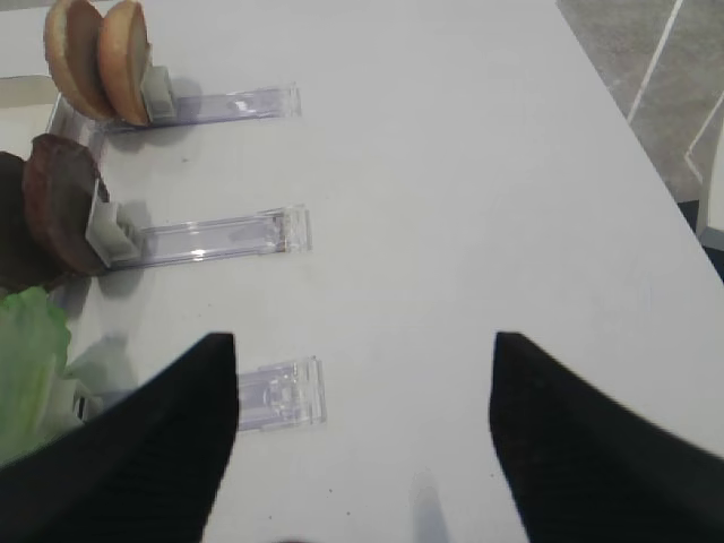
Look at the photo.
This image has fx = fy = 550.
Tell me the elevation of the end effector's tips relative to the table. 203 mm
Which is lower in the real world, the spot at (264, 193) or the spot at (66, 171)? the spot at (264, 193)
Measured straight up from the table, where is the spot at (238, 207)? 0 mm
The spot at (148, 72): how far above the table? 40 mm
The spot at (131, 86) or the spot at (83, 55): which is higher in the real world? the spot at (83, 55)
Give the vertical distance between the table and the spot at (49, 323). 57 mm
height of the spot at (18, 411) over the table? 74 mm
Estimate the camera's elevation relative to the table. 317 mm
